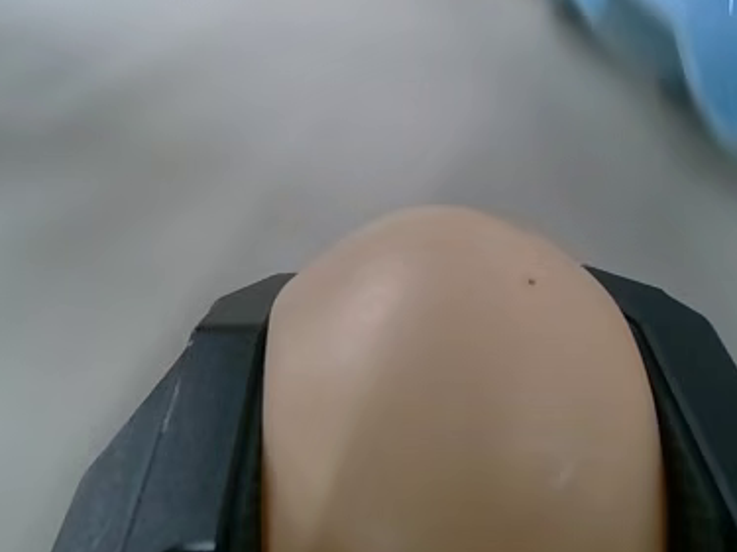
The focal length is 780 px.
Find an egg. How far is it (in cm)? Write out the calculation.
Location: (466, 476)
Opposite edges: (264, 456), (659, 456)
Apparent size = 659 - 264 = 395 px
Physical size ≈ 3.2 cm
Depth = focal length · physical size / apparent size = 780 · 3.2 / 395 = 6.3 cm
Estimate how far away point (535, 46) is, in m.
0.20
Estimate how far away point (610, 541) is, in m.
0.06
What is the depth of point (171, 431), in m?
0.06
